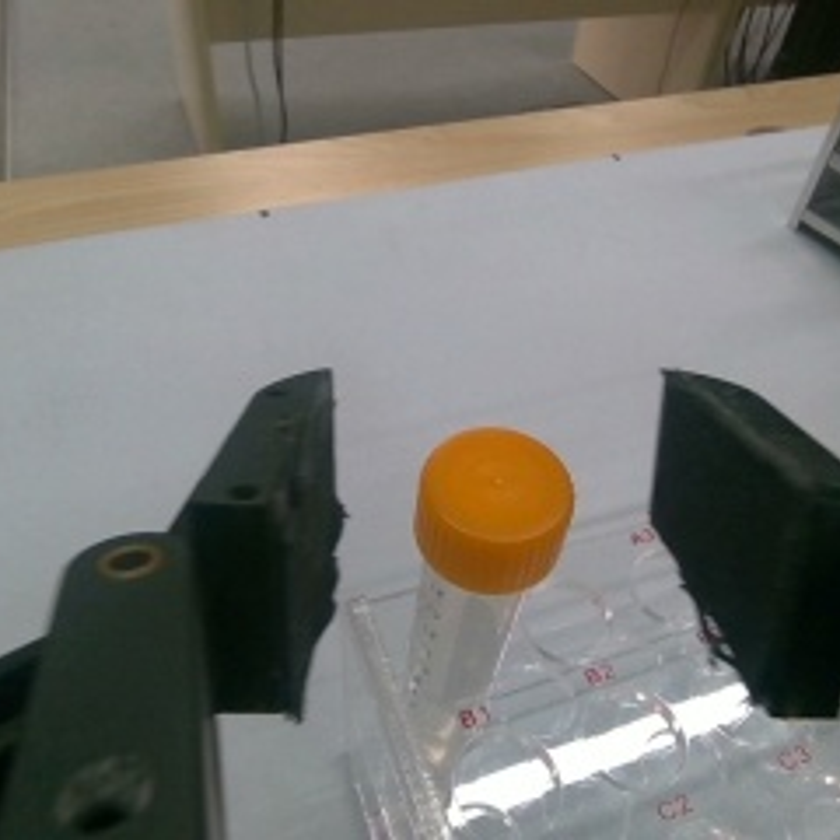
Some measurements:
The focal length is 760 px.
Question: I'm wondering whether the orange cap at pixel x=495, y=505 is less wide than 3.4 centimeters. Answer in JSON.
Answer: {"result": true}

